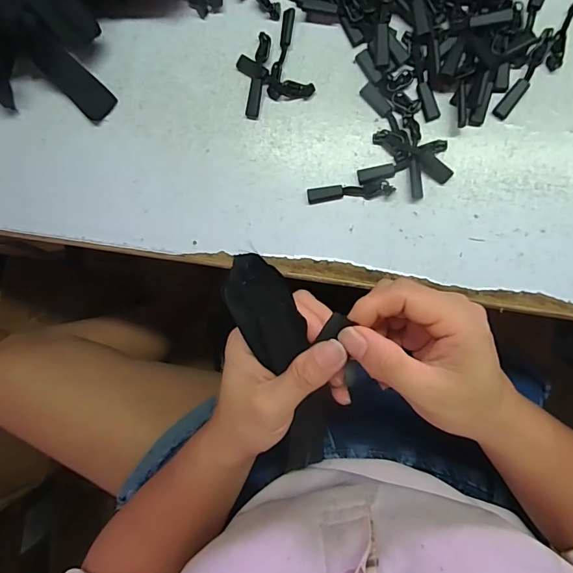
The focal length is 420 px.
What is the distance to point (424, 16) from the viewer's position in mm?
259

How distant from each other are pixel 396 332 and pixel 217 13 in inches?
9.90

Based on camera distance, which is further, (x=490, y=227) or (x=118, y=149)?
(x=118, y=149)

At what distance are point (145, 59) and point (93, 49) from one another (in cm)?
3.9

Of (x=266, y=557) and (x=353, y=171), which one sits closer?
(x=266, y=557)

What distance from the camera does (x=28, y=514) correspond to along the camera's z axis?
95.2 cm

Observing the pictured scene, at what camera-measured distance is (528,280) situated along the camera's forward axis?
26.4 cm

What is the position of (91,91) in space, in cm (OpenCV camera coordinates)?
(-14.0, -13.9, 29.9)

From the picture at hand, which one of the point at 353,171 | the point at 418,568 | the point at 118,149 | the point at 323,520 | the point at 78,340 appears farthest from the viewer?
the point at 78,340

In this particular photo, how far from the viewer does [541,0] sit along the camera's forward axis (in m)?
0.26

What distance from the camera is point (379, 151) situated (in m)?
0.28

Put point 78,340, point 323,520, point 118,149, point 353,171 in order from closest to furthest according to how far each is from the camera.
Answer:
point 323,520, point 353,171, point 118,149, point 78,340

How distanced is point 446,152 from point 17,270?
0.55m

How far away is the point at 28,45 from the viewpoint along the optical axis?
0.28m

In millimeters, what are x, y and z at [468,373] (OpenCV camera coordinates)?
(91, 44, 210)

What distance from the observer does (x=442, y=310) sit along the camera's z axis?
21.2cm

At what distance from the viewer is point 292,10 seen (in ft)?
0.93

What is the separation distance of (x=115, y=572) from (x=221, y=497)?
0.310 ft

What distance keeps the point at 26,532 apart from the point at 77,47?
1.07m

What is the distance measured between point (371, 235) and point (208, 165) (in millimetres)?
125

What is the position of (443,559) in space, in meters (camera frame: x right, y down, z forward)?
(0.082, 0.143, 0.219)

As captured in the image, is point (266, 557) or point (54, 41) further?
point (54, 41)

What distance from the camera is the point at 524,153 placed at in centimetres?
26.3
